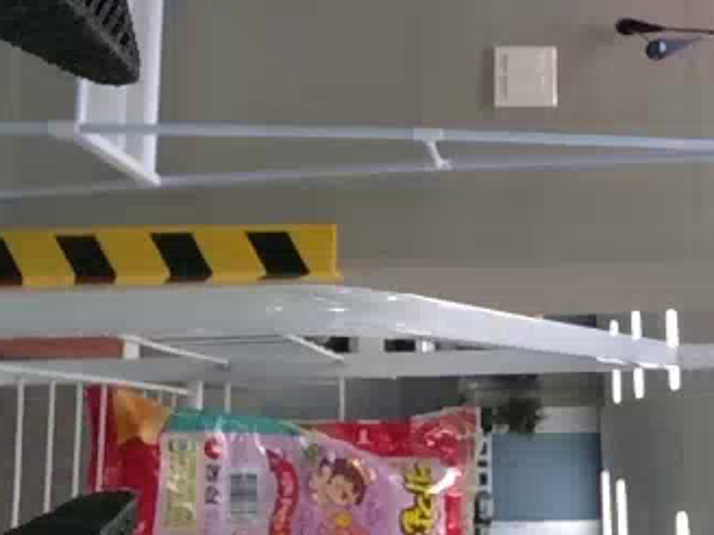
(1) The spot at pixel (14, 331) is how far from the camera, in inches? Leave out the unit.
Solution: 12.5
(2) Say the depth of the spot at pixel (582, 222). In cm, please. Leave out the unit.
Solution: 154.0
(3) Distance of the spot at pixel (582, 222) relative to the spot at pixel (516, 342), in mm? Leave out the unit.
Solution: 1218
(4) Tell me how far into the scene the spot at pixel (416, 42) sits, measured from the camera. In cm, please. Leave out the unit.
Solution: 167.2
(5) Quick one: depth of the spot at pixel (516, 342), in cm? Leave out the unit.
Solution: 37.7
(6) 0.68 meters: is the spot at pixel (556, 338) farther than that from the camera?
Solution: No
